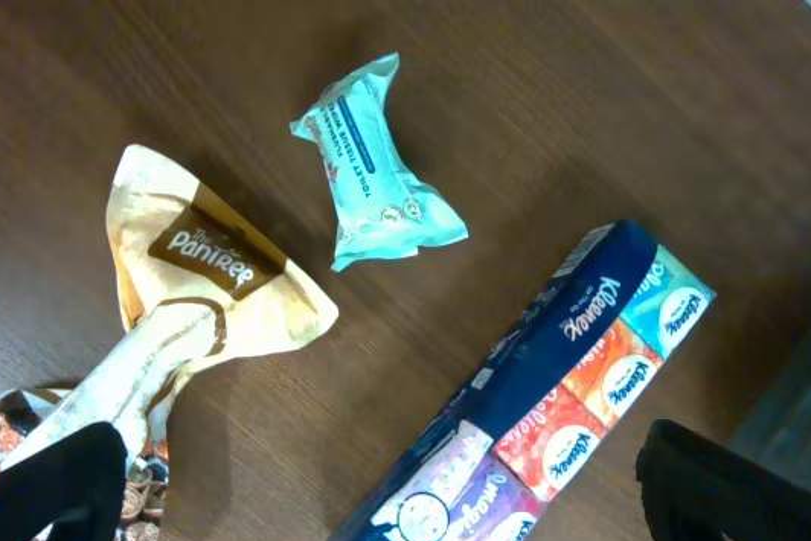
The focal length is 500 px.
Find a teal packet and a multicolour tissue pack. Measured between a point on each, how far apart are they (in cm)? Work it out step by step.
Teal packet: at (395, 215), depth ≈ 28.4 cm
Multicolour tissue pack: at (508, 442), depth ≈ 26.7 cm
Gap in the image plane ≈ 13.9 cm
Depth gap = 28.4 - 26.7 = 1.7 cm
Straight-line distance = sqrt(gap in the image plane^2 + depth gap^2) = sqrt(13.9^2 + 1.7^2) = 14.0 cm
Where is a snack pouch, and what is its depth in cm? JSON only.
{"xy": [223, 304], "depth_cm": 27.1}
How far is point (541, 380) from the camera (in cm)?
27.6
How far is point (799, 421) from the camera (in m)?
0.342
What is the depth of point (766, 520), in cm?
6.3
